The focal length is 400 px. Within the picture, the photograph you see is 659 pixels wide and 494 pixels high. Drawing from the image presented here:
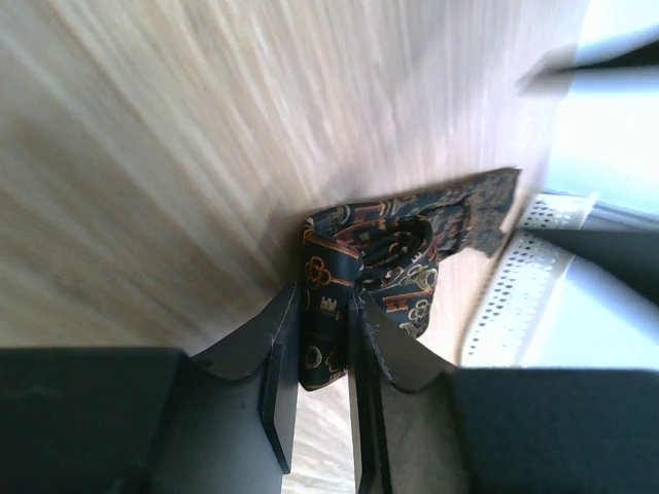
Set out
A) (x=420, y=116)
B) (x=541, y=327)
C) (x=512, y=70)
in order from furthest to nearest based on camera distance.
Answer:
(x=541, y=327) > (x=512, y=70) > (x=420, y=116)

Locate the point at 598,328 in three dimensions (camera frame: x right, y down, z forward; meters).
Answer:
(0.480, 0.148, 0.716)

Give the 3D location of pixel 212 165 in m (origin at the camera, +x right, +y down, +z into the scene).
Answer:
(-0.031, -0.022, 0.107)

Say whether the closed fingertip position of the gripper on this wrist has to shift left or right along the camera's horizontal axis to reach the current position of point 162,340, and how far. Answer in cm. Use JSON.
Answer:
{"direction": "left", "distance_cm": 4.5}

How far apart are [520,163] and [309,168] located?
412 millimetres

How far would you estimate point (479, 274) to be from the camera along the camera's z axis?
506mm

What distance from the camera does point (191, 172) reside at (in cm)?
10.2

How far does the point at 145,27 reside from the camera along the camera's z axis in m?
0.081

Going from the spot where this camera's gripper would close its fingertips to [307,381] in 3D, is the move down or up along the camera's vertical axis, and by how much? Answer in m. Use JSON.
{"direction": "down", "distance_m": 0.025}

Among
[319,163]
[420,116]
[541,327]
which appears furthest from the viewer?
[541,327]

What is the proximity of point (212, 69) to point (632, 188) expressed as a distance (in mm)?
870

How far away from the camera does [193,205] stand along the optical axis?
0.348 ft

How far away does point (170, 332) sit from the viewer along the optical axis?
115mm

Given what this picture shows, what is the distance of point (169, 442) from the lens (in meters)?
0.041

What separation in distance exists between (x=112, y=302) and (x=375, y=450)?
69mm

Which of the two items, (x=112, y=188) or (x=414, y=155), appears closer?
(x=112, y=188)

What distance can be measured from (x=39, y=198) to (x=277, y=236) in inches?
2.94

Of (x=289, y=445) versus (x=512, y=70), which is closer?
(x=289, y=445)

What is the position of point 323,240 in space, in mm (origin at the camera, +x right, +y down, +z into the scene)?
(-2, -2, 128)

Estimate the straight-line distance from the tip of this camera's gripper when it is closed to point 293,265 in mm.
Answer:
17

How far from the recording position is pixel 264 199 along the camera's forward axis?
128 millimetres

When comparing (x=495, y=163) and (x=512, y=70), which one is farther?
(x=495, y=163)

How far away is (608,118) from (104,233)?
30.93 inches

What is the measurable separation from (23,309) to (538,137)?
56.5cm

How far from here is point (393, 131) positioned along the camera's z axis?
0.185 m

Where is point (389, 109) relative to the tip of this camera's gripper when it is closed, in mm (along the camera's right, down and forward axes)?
(28, -78, 26)

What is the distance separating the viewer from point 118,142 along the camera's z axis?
0.084 meters
